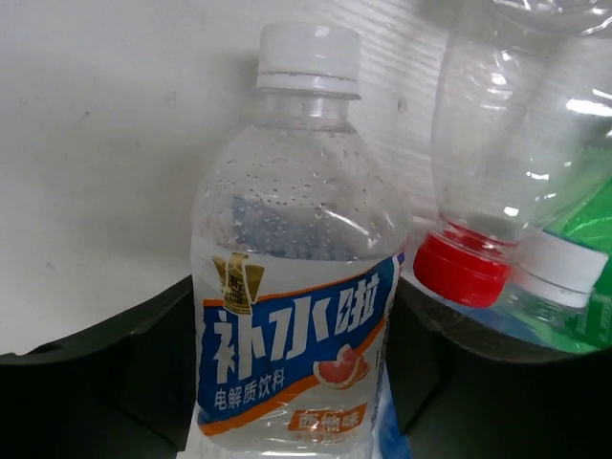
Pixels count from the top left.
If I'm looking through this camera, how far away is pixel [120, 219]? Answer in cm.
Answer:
15.7 centimetres.
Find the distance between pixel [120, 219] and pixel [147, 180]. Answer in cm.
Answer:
2.1 centimetres.
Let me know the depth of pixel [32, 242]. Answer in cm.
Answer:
15.8 centimetres.
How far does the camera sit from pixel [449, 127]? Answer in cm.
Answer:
15.1 centimetres.
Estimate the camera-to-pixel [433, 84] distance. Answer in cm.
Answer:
14.5 centimetres.
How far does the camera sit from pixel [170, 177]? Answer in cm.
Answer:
15.2 centimetres.
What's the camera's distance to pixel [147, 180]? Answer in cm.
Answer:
15.2 centimetres.
